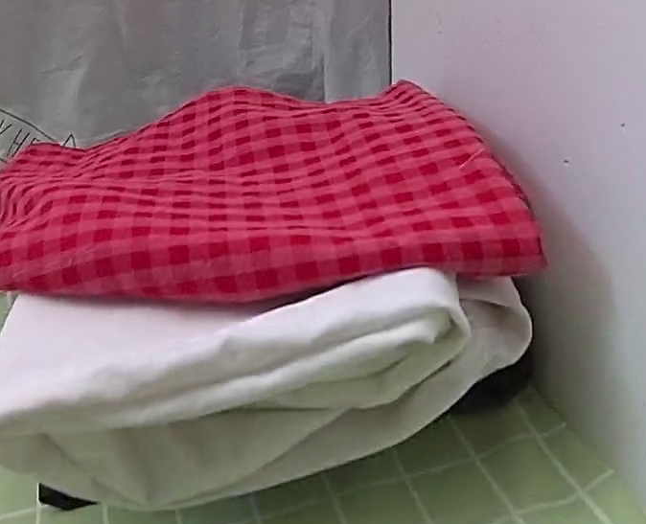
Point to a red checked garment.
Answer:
(247,202)

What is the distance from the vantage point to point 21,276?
0.290 metres

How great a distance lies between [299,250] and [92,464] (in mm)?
121

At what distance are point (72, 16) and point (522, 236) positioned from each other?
414 millimetres

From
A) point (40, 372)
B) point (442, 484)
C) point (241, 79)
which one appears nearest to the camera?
point (40, 372)

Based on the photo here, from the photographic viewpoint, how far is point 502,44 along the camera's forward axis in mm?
361

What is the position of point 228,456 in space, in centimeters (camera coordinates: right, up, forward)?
(-4.2, -8.3, 29.7)

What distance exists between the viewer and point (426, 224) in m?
0.289

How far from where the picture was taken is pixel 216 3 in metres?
0.547

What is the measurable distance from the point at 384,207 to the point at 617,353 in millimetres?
126

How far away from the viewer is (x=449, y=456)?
355 mm

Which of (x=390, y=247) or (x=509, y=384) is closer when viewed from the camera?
(x=390, y=247)

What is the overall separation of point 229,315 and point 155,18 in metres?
0.358

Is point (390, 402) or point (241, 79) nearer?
point (390, 402)

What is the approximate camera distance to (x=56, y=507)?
34.7cm

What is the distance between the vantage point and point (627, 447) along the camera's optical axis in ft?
1.011

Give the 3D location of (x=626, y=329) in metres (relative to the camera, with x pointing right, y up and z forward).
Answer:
(0.134, -0.027, 0.296)

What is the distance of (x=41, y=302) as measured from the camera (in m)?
0.290
